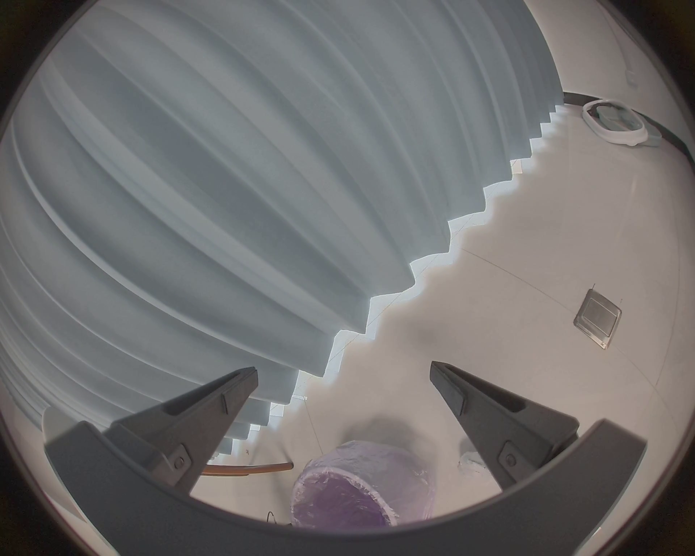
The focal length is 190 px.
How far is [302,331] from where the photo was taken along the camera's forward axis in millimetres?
551

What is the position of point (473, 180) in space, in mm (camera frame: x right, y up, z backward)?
(391, 301, -464)

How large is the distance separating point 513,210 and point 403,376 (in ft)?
2.083

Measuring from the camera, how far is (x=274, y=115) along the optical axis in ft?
0.718

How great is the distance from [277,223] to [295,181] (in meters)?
0.102

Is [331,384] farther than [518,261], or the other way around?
[331,384]

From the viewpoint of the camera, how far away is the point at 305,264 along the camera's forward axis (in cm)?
42.3

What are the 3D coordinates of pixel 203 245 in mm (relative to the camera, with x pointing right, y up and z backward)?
(-307, 71, -335)

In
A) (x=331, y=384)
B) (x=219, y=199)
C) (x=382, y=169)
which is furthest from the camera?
(x=331, y=384)

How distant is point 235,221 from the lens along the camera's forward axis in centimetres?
30.1

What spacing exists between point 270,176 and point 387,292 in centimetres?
46.3

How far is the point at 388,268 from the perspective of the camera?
0.497 meters

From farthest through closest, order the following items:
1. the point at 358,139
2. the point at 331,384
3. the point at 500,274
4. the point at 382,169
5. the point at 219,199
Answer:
the point at 331,384 > the point at 500,274 > the point at 382,169 > the point at 358,139 > the point at 219,199

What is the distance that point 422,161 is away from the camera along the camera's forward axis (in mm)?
386

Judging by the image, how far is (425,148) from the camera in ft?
1.239

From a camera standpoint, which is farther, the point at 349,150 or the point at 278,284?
the point at 278,284

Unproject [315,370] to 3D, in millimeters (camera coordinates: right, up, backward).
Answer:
(-104, -304, -575)

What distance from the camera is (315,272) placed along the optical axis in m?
0.446

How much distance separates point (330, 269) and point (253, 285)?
0.656 feet

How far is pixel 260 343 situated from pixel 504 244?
2.466 feet

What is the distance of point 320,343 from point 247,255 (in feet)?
1.260

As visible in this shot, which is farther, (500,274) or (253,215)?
(500,274)

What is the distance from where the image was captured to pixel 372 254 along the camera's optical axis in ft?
1.495
